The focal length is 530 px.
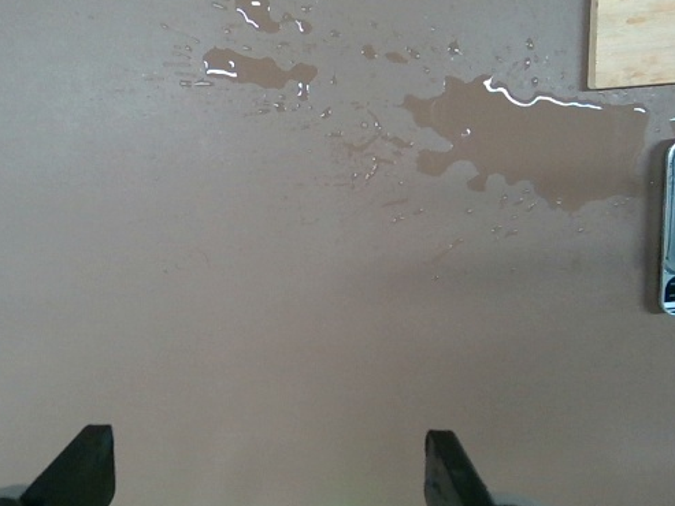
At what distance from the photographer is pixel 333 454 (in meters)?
0.673

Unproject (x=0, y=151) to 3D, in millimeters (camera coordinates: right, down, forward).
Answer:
(-371, -113, 560)

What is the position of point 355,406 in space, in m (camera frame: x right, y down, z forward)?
(0.021, 0.192, 0.660)

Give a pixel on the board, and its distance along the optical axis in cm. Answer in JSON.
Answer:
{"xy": [664, 2], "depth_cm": 56.1}

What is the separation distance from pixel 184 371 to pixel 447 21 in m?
0.496

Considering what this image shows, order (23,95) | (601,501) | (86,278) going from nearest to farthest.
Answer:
(23,95) → (86,278) → (601,501)

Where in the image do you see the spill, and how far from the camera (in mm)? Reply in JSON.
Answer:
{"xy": [533, 137], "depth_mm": 598}

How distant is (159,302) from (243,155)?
200mm

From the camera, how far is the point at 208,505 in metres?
0.679

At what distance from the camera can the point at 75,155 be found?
56.8 cm

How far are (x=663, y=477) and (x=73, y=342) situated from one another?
0.770 meters

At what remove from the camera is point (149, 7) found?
0.539 m

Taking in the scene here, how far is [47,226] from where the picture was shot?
583 mm

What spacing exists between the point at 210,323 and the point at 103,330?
129 mm

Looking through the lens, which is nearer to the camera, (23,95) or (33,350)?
(23,95)

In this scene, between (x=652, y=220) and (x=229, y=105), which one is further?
(x=652, y=220)

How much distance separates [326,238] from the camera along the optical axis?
60.9 cm

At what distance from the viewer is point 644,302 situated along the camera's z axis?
65.2cm

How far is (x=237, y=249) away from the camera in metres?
0.605
